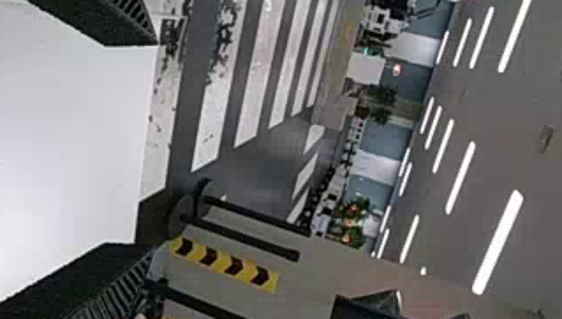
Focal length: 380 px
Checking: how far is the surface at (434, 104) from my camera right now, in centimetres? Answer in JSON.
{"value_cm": 1156.8}
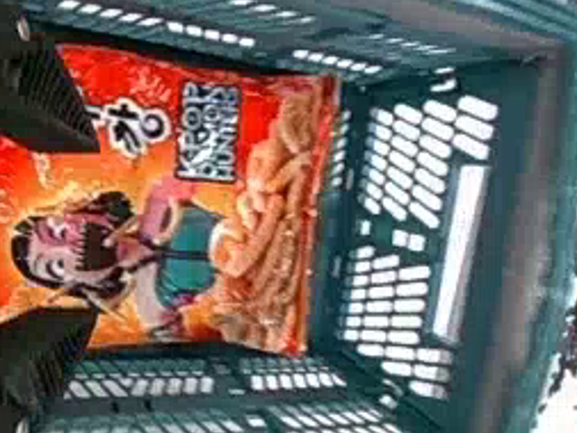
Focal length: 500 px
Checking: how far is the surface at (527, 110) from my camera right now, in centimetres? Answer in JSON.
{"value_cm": 21.3}
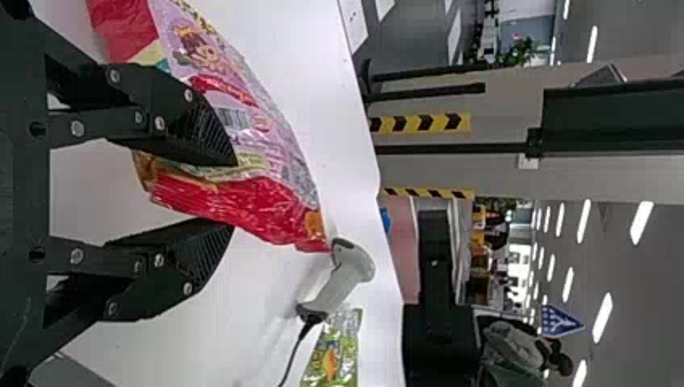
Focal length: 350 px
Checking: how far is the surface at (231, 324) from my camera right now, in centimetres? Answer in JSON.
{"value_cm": 42.3}
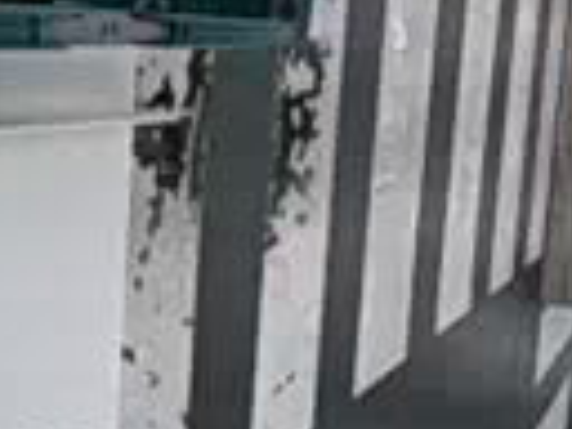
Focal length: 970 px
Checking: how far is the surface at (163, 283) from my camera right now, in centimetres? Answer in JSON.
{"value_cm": 216.0}
